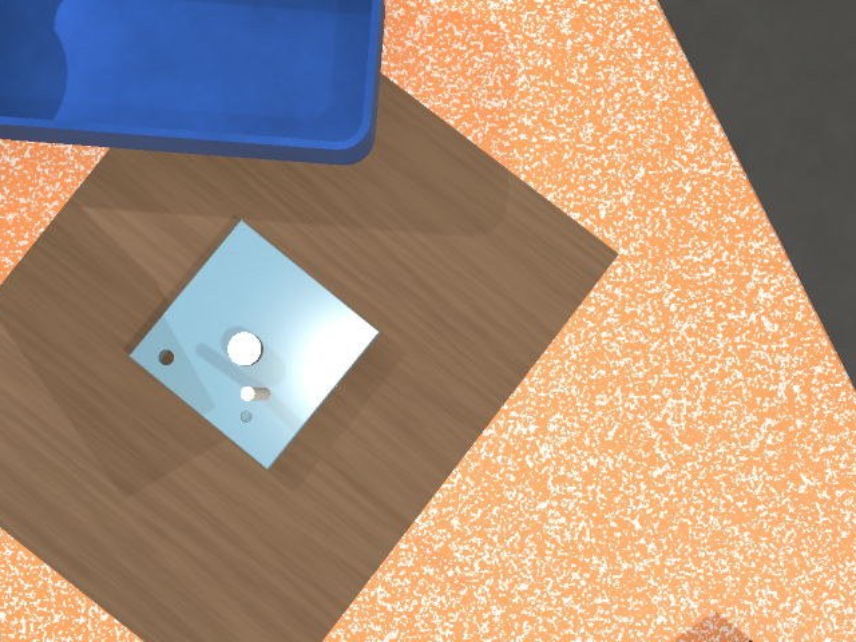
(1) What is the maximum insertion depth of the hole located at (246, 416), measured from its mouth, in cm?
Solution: 0.3
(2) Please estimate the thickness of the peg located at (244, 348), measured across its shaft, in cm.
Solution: 2.0
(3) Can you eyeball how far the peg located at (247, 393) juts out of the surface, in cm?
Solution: 6.0
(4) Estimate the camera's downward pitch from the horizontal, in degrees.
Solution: 86
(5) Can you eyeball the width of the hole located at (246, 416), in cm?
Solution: 0.7
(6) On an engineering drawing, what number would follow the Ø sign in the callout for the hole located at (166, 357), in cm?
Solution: 1.0
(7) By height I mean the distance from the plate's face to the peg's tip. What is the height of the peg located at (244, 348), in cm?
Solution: 1.0
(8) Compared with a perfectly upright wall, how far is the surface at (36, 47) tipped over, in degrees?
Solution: 90
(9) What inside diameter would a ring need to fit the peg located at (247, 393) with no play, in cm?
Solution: 0.8
